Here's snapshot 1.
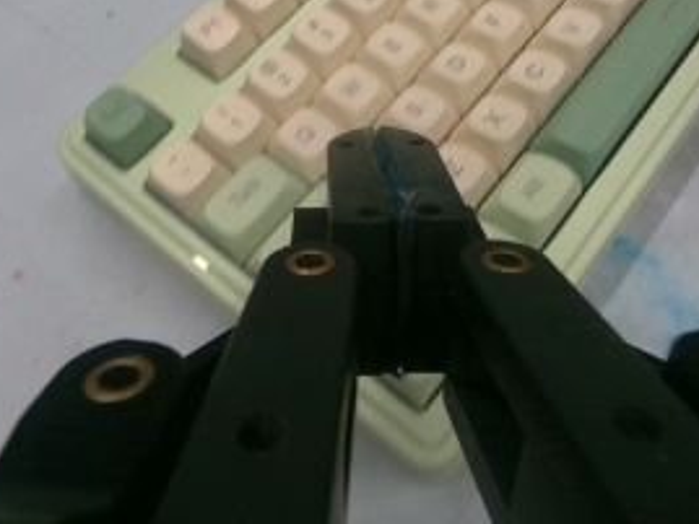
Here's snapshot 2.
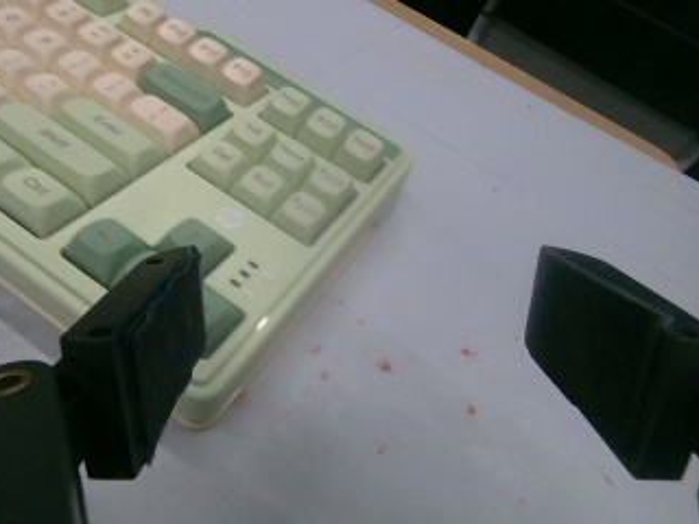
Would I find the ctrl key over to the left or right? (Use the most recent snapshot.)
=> Left
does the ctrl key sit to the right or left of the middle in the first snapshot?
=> Left
